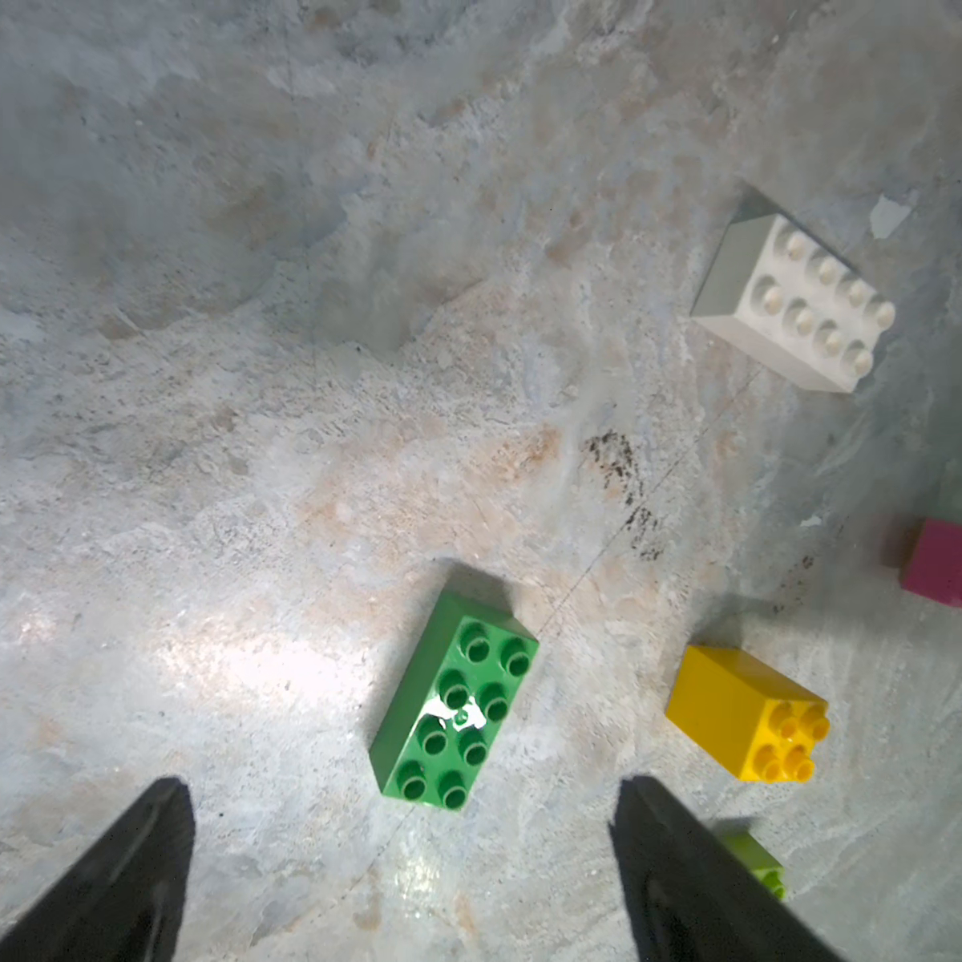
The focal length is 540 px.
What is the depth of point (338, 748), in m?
0.19
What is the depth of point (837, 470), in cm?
22.9
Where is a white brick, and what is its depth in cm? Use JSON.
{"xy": [774, 275], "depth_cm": 17.3}
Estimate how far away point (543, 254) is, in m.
0.17
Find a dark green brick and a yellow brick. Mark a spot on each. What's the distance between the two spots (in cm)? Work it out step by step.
Dark green brick: at (474, 656), depth ≈ 17.4 cm
Yellow brick: at (746, 713), depth ≈ 19.9 cm
Gap across the image ≈ 10.8 cm
Depth gap = 19.9 - 17.4 = 2.5 cm
Distance = √(gap across the image² + depth gap²) = √(10.8² + 2.5²) = 11.1 cm
